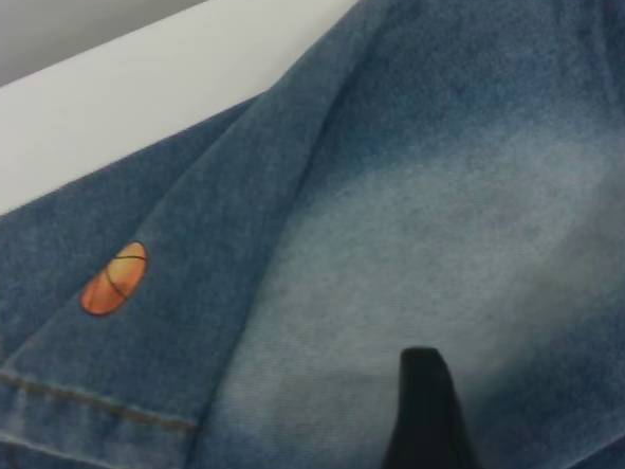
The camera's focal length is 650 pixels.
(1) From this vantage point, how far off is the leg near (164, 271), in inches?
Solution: 7.9 inches.
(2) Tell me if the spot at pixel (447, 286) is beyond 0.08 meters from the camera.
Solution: Yes.
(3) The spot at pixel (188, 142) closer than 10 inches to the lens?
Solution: Yes.
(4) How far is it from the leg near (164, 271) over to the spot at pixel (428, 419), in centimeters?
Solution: 12.1 centimeters.
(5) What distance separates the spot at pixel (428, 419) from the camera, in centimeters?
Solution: 9.8 centimeters.
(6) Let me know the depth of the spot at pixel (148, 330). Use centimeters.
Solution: 19.4 centimeters.
